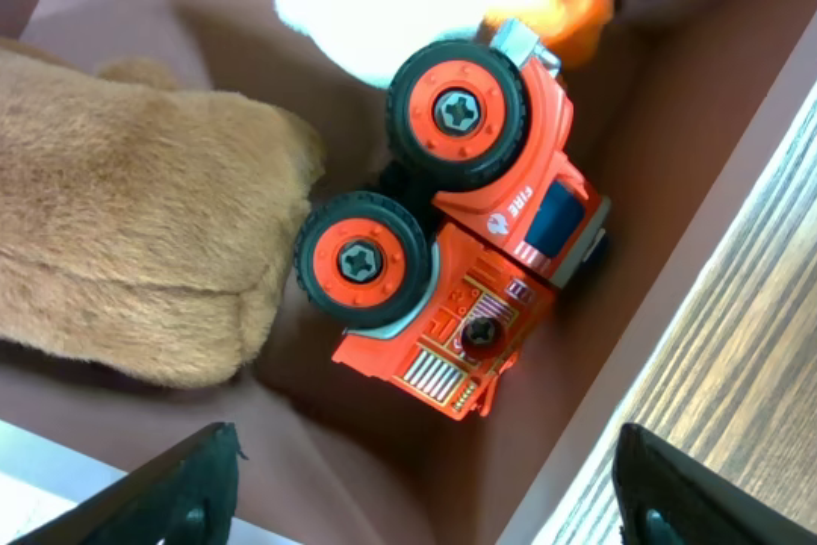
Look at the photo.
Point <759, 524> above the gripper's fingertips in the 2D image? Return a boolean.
false
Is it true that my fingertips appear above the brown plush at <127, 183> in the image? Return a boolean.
false
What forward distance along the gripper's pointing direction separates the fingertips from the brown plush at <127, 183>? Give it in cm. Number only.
2.8
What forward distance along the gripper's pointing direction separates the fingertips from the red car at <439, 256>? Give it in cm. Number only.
4.2
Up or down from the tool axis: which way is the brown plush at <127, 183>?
up
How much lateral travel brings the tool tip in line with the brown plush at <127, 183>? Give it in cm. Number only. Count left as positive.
6.2
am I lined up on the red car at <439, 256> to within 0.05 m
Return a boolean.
true
